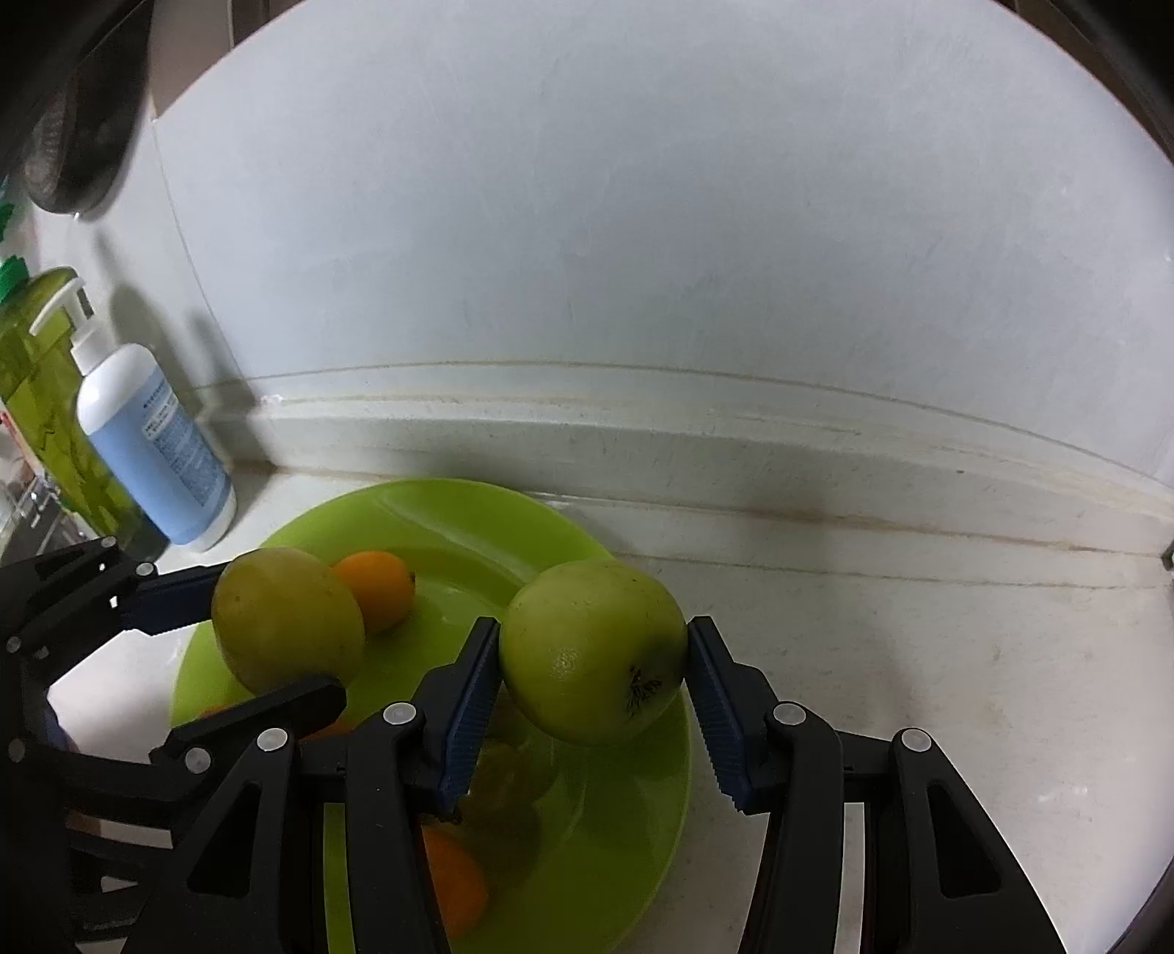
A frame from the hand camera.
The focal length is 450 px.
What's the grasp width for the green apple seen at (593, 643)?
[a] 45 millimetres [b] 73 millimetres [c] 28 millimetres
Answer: a
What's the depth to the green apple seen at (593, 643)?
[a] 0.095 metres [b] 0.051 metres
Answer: a
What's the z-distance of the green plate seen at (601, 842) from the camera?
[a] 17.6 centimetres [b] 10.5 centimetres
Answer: b
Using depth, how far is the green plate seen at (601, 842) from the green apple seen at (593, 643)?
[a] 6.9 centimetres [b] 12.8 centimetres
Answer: a
